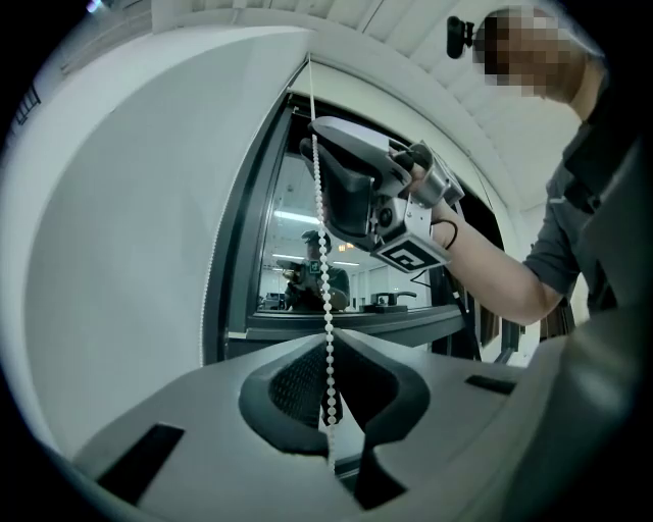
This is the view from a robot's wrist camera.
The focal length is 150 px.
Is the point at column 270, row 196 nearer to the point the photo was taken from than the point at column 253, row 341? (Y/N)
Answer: N.
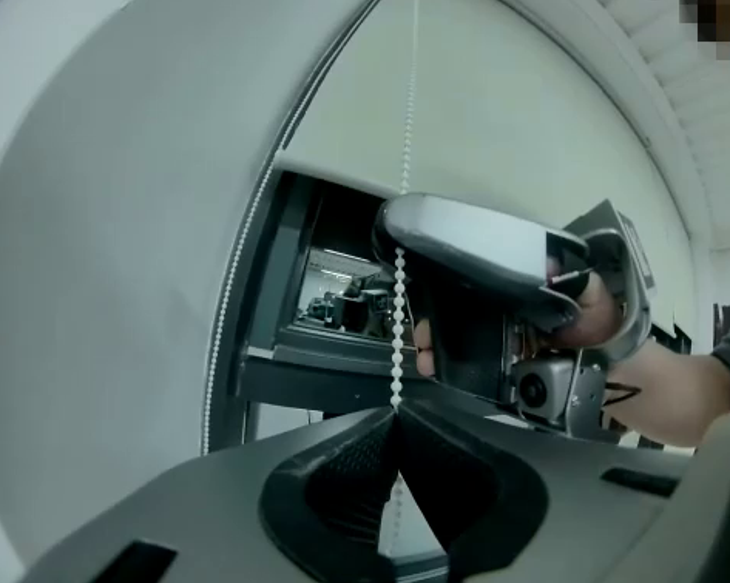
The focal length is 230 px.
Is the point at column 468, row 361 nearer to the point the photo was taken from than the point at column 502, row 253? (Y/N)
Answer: N.
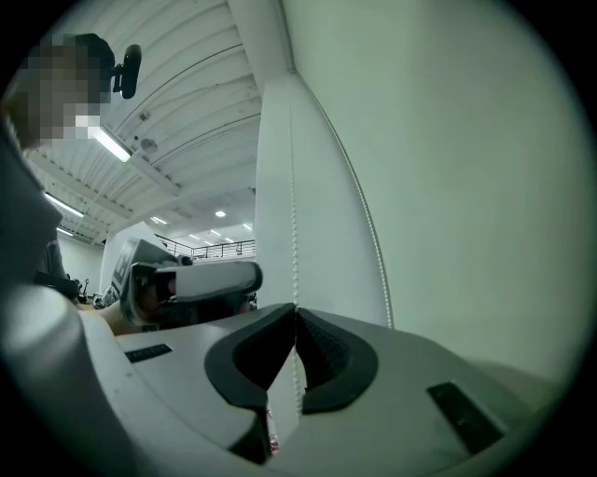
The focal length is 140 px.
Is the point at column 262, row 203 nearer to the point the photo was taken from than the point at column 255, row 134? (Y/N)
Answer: Y.
